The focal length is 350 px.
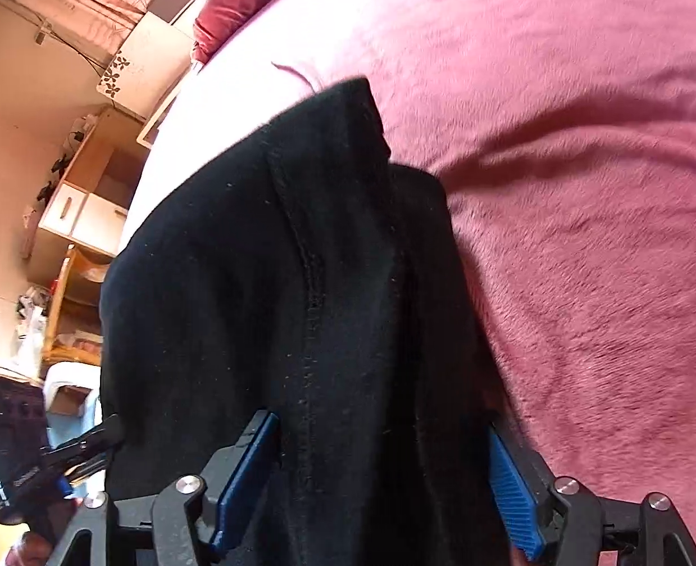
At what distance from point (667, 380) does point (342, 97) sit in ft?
0.418

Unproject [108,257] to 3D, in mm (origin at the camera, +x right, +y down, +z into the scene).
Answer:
(-1089, -148, 1291)

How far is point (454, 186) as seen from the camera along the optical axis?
12.1 centimetres

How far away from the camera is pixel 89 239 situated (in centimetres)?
120.6

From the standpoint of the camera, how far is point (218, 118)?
36.4 centimetres

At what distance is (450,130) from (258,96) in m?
0.250

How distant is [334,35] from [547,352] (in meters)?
0.316

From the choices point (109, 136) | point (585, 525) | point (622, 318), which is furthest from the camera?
point (109, 136)

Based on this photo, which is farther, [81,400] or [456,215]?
[81,400]

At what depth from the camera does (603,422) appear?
6.6 centimetres

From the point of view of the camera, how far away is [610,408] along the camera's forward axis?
0.066m

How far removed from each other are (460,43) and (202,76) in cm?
75.6

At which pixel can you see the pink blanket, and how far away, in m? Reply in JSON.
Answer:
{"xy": [632, 212], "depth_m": 0.078}

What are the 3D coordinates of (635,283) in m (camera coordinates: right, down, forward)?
(0.080, -0.003, 0.072)

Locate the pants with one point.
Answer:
[289,291]

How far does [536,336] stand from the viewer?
0.086m

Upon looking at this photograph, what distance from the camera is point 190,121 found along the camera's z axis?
0.484 metres

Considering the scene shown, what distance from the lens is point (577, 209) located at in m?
0.090

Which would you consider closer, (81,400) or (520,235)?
(520,235)
